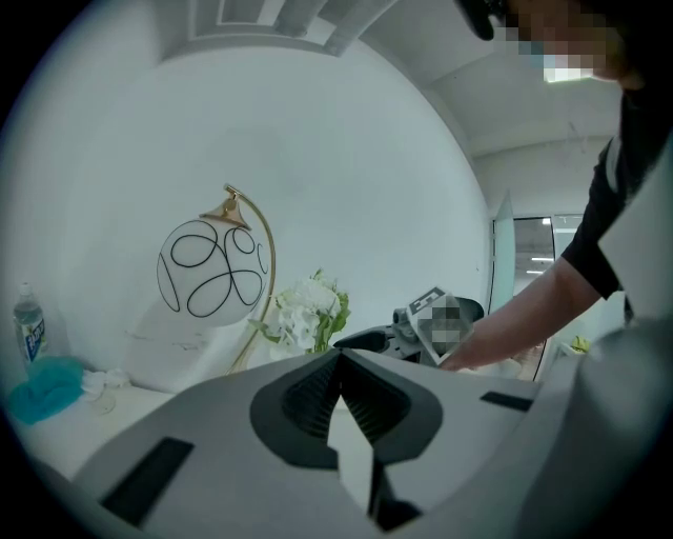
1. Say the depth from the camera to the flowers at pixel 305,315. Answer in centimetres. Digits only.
16
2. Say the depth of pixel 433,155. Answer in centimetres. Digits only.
72
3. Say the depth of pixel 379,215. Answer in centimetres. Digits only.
48
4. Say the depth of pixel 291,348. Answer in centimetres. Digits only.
15
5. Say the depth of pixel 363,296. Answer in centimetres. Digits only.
45
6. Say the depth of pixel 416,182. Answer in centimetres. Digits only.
60
